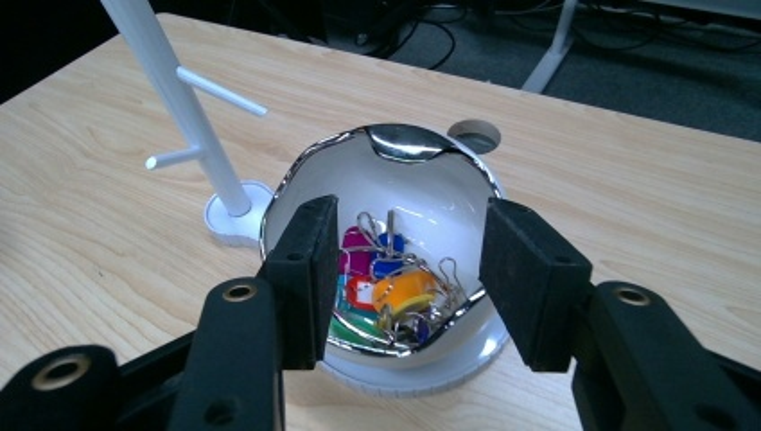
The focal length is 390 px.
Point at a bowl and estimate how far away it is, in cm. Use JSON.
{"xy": [419, 333], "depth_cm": 18.7}
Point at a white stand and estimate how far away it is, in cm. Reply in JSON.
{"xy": [236, 207], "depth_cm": 30.9}
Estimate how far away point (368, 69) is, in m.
0.451
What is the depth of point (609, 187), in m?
0.314
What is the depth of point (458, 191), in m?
0.227
